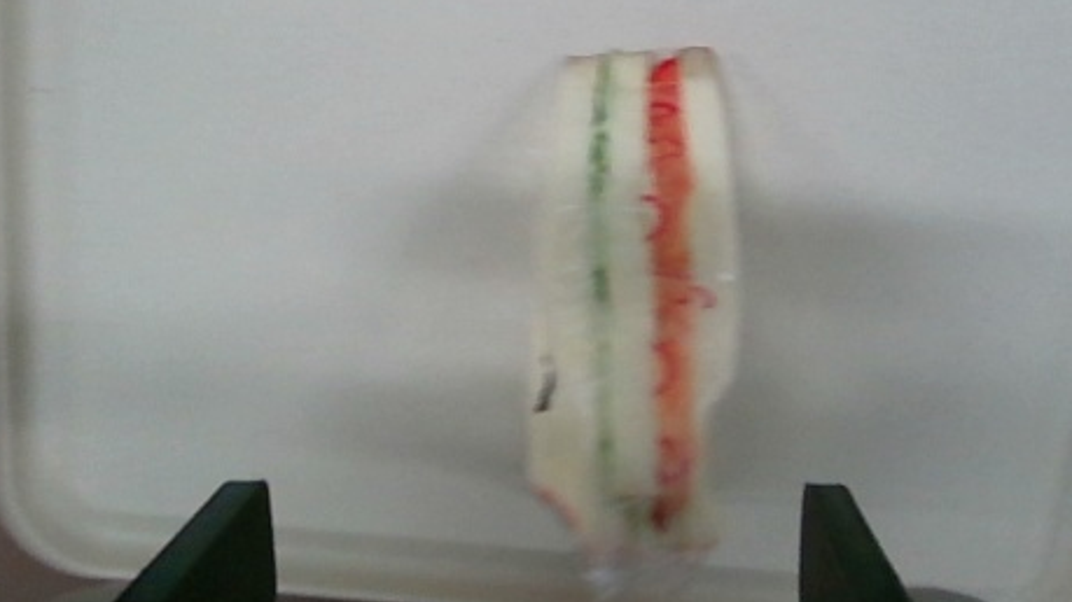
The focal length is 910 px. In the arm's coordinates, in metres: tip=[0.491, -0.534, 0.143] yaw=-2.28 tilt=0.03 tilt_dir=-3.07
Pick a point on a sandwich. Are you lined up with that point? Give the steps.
Sandwich: at (638, 299)
Spot straight below the gripper: (555, 369)
Offset right in the image ≈ 0.021 m
Offset up in the image ≈ 0.017 m
Image right, in the arm's axes = (cos(yaw), sin(yaw)) = (cos(-2.28), sin(-2.28)) = (-0.651, -0.759)
Image up, in the arm's axes = (-sin(yaw), cos(yaw)) = (0.759, -0.651)
Move = offset right · image right + offset up · image up = 0.021 · (-0.651, -0.759) + 0.017 · (0.759, -0.651) = (-0.001, -0.027) m
Goal = tip + move = (0.491, -0.534) + (-0.001, -0.027) = (0.490, -0.561) m
Distance to move = √((-0.001)² + (-0.027)²) = 0.027 m
Lined up (within 0.02 m)? 0.027 ≥ 0.02, so no
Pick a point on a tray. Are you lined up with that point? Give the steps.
Tray: at (211, 103)
Spot straight below the gripper: (555, 369)
Offset right in the image ≈ -0.109 m
Offset up in the image ≈ 0.062 m
Image right, in the arm's axes = (cos(yaw), sin(yaw)) = (cos(-2.28), sin(-2.28)) = (-0.651, -0.759)
Image up, in the arm's axes = (-sin(yaw), cos(yaw)) = (0.759, -0.651)
Move = offset right · image right + offset up · image up = -0.109 · (-0.651, -0.759) + 0.062 · (0.759, -0.651) = (0.118, 0.042) m
Goal = tip + move = (0.491, -0.534) + (0.118, 0.042) = (0.609, -0.492) m
Distance to move = √(0.118² + 0.042²) = 0.125 m
Lined up (within 0.02 m)? 0.125 ≥ 0.02, so no
